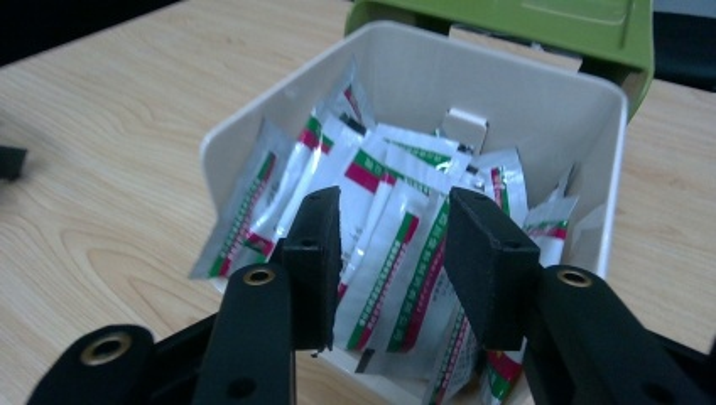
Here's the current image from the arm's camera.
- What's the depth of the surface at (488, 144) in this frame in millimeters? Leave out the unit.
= 217
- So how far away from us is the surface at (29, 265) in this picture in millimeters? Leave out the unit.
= 222
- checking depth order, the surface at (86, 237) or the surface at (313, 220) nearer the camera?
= surface at (313, 220)
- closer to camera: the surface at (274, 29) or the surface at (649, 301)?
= surface at (649, 301)
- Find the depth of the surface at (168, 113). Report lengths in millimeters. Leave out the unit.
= 333
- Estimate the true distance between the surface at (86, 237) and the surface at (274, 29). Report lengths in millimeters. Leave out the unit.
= 340
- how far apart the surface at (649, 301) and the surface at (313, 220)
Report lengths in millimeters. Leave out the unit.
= 241
